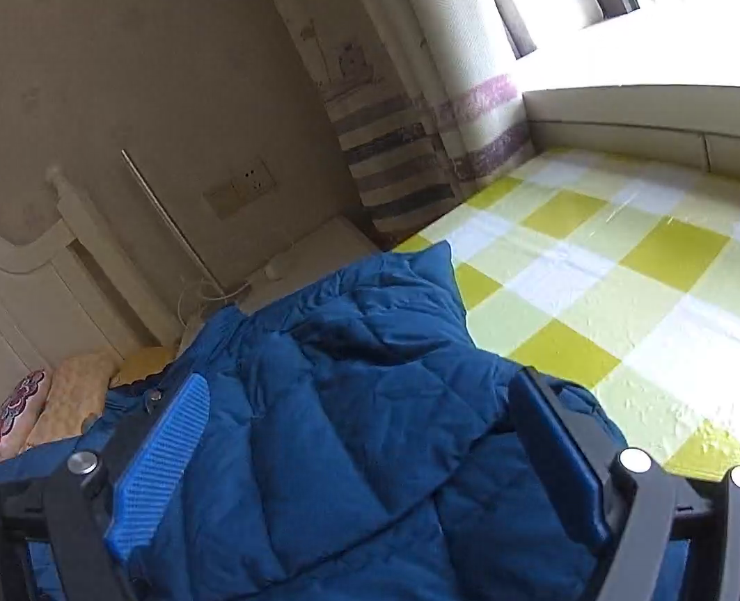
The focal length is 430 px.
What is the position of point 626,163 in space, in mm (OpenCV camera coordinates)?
(227, -116, 316)

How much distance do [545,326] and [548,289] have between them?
3.3cm

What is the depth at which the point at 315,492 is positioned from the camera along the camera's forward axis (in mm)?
181

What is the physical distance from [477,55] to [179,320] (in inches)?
39.22

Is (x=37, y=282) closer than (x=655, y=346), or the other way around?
(x=655, y=346)

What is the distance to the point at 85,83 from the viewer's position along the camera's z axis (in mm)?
809

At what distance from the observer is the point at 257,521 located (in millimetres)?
179

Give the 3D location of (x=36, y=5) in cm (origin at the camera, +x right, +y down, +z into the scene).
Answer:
(-90.0, -76.3, 67.6)

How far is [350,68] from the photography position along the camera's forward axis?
70.0 cm

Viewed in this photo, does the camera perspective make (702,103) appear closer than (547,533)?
No

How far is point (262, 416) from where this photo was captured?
0.248m

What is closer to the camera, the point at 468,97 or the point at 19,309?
the point at 468,97

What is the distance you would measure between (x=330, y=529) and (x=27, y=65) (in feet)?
4.176

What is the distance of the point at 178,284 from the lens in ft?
3.474

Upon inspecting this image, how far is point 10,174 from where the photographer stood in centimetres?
82.4

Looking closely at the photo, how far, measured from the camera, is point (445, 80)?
378 mm

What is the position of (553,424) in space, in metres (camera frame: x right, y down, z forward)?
(0.040, 0.028, 0.087)

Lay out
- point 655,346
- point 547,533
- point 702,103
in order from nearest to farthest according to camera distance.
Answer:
point 547,533
point 655,346
point 702,103

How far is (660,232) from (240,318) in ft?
1.225

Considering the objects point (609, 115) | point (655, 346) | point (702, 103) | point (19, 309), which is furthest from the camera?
point (19, 309)

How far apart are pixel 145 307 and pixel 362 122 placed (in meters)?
0.725

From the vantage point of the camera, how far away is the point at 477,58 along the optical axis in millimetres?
359

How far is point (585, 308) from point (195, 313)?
102.7 centimetres
